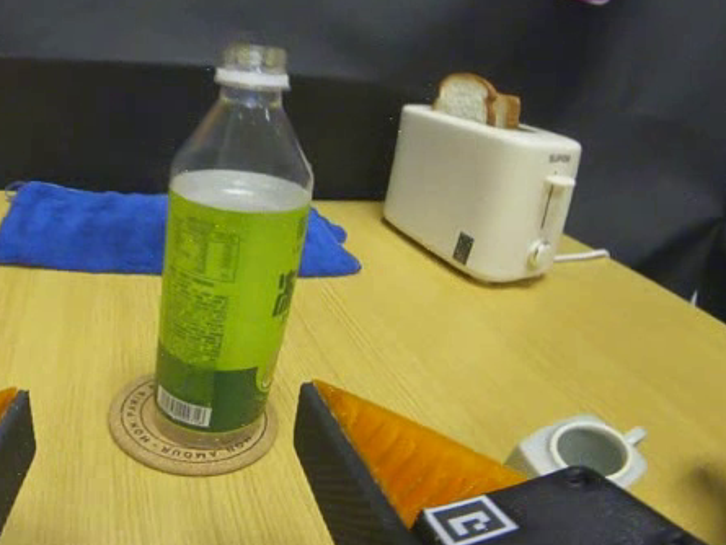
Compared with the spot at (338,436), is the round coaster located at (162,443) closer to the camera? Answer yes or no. no
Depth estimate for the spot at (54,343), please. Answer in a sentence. It's about 27.2 cm away.
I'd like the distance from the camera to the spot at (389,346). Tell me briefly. Approximately 37.3 cm.
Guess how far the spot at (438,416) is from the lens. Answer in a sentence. It's about 30.8 cm away.
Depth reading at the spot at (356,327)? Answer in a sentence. It's about 38.9 cm away.
